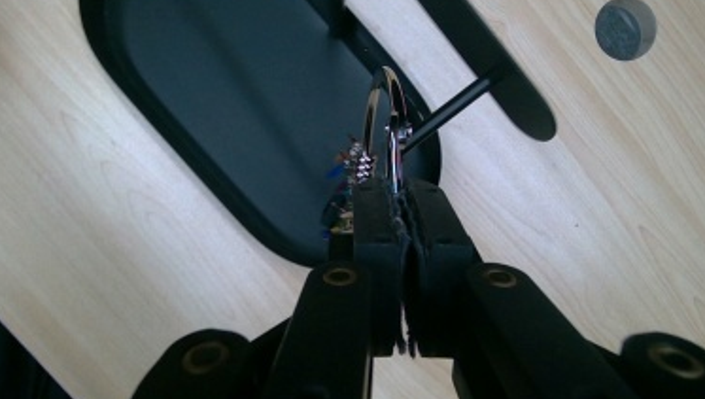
Input: Where along the depth axis is the round grey plug located at (624, 27), counting from the camera? No need to be exact. Answer in a sentence.
Output: From where the picture was taken, the round grey plug located at (624, 27) is about 32 centimeters away.
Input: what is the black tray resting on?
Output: the black tray is on a light wood-look surface.
Input: closer to camera: the spot at (418, 212) or the spot at (520, 16)? Answer in a sentence.
Output: From the camera's viewpoint, the closer of the spot at (418, 212) and the spot at (520, 16) is the spot at (418, 212).
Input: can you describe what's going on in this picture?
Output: a black gripper is reaching in from the bottom, with its jaws around some shiny metallic jewellery-like pieces. behind them is a dark tray with a raised rim and a black bar on a thin post, all on a pale wood-grain surface. a round grey disc sits near the top right.
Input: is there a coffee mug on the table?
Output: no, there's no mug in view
